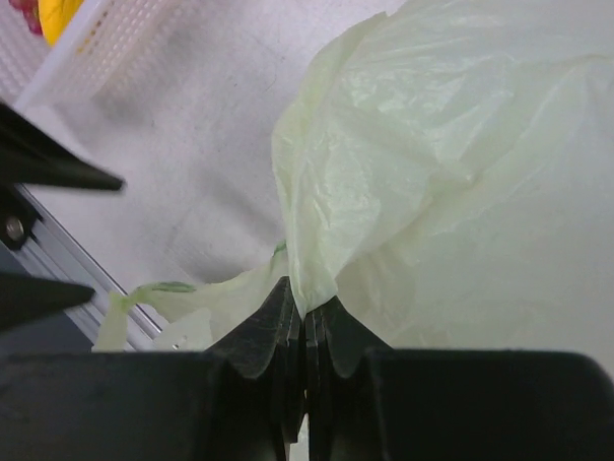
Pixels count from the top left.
Work out how far the yellow toy fruit located at <62, 7> is from the camera's viewpoint. I need it in cm.
=> 38.5 cm
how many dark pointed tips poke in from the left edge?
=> Two
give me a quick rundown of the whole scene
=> A black gripper at the bottom of the view is pinching a pale green, translucent plastic bag that fills much of the frame. The bag is over a light-coloured surface, with part of a white basket holding red and yellow fruit-like items at the top left. Two blurry dark pointed shapes come in from the left edge.
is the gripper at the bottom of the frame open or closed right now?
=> Closed, pinching thin plastic
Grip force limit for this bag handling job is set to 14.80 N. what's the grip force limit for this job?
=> 14.80 N
Roughly how far is the yellow toy fruit located at <62, 7> from the white perforated plastic basket located at <114, 38> in the actual scene (cm)?
=> 6.6 cm
